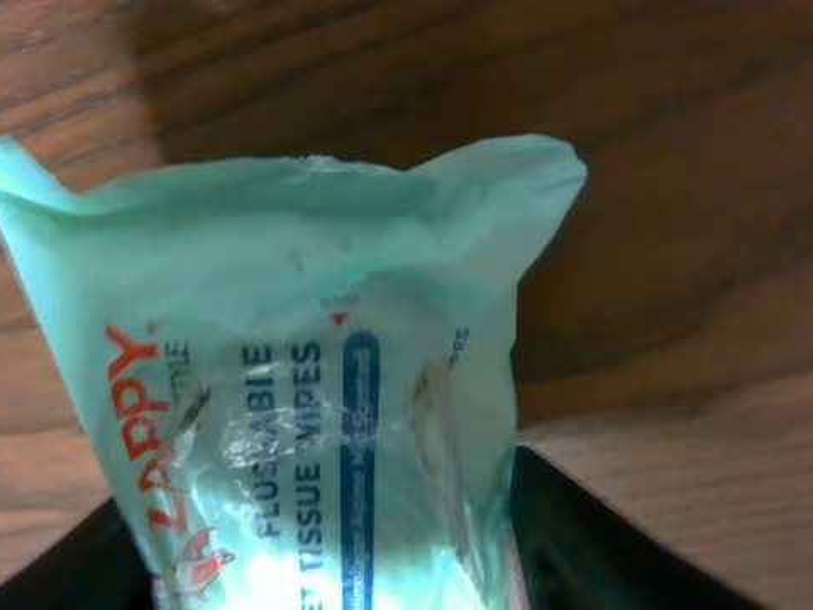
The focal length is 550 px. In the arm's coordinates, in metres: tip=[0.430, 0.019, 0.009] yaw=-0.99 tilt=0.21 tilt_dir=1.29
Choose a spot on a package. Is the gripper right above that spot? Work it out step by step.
Package: pixel (271, 295)
Going straight down, the gripper lands at: (327, 504)
Gap right in the picture ≈ -0.006 m
Gap up in the picture ≈ 0.040 m
Picture right, in the arm's axes = (cos(yaw), sin(yaw)) = (cos(-0.99), sin(-0.99)) = (0.549, -0.836)
Picture up, in the arm's axes = (-sin(yaw), cos(yaw)) = (0.836, 0.549)
Move = gap right × picture right + gap up × picture up = -0.006 × (0.549, -0.836) + 0.040 × (0.836, 0.549) = (0.030, 0.027) m
New position = tip + move = (0.430, 0.019) + (0.030, 0.027) = (0.460, 0.046) m
Distance to move = √(0.030² + 0.027²) = 0.040 m
Lined up (within 0.02 m)? 0.040 ≥ 0.02, so no
